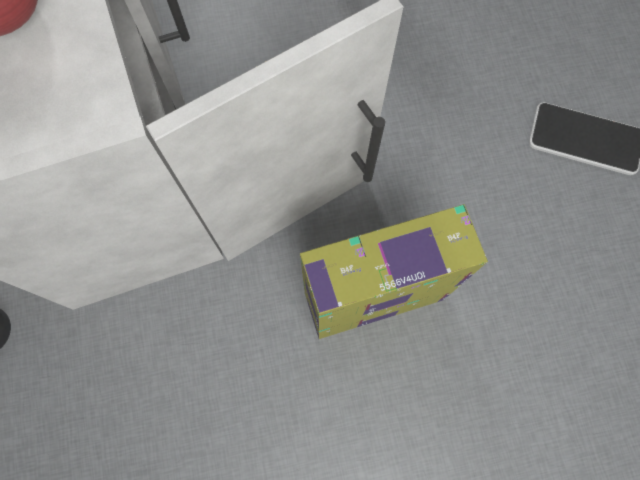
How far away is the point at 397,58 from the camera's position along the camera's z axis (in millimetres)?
815

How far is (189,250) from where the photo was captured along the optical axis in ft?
2.155

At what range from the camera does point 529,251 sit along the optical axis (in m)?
0.735

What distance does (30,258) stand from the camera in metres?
0.526

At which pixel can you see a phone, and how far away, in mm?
(586, 138), 771 mm

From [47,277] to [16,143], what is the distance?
0.223 metres

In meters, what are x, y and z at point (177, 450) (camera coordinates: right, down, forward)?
(-0.166, 0.245, 0.667)

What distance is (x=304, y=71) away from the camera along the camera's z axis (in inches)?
17.06

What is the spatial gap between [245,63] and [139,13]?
23.0 centimetres

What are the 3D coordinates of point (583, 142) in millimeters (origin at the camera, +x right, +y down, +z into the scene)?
(354, -131, 770)

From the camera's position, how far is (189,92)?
2.621 feet

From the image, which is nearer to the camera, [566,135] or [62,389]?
[62,389]

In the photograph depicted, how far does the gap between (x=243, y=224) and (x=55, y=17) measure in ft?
0.935

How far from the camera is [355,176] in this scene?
2.369 ft

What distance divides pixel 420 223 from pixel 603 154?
37.7 centimetres

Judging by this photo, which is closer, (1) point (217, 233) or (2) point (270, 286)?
(1) point (217, 233)

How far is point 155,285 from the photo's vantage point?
72.2 centimetres

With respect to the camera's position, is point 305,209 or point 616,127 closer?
point 305,209
